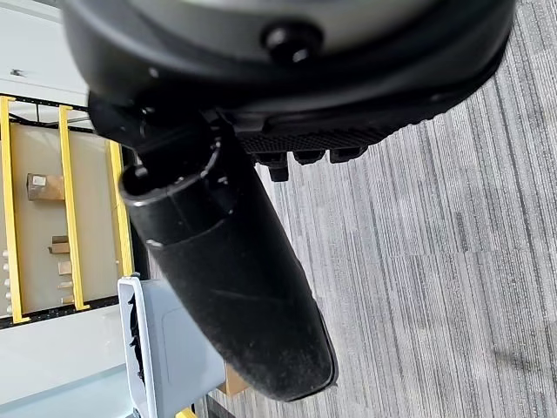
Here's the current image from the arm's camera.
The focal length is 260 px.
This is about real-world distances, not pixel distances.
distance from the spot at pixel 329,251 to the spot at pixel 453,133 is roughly 0.433m
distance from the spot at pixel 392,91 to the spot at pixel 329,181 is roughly 0.754m
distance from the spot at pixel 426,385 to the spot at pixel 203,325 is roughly 0.742m
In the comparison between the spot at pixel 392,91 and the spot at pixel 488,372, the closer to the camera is the spot at pixel 392,91.
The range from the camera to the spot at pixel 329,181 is 0.789m.
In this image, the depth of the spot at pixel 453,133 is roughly 0.536m.
